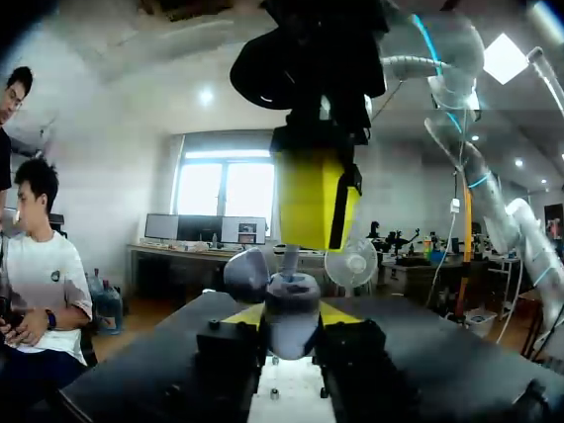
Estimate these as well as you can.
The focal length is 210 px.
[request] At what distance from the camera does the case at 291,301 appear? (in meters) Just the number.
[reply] 0.08
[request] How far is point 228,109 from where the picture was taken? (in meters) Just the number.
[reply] 2.49
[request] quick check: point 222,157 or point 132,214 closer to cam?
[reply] point 132,214
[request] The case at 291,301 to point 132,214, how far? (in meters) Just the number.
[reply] 3.07
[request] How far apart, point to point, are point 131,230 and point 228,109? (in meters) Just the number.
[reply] 2.11
